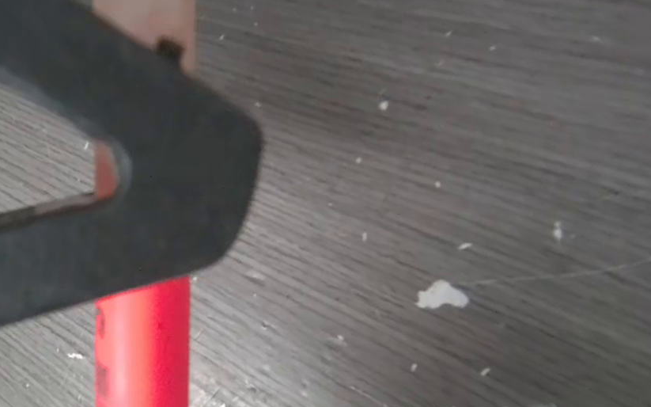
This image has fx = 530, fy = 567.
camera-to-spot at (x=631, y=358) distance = 14.1 centimetres
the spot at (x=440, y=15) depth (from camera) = 16.0 centimetres
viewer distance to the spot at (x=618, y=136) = 14.8 centimetres
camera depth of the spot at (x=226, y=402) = 16.0 centimetres
